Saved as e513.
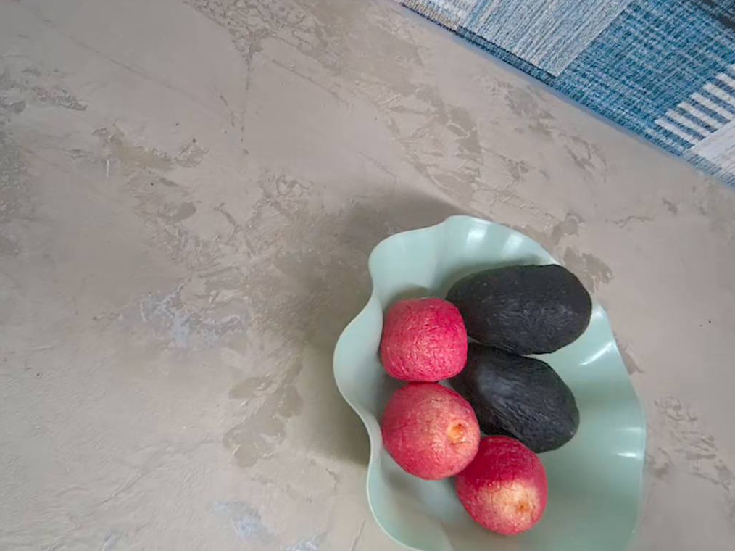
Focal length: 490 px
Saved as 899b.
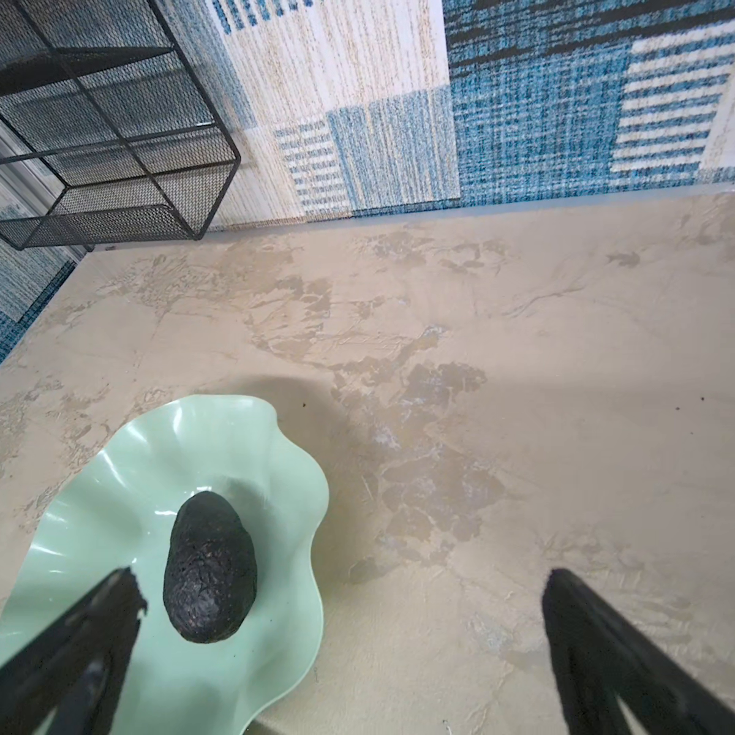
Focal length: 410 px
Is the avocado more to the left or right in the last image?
left
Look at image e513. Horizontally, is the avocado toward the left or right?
right
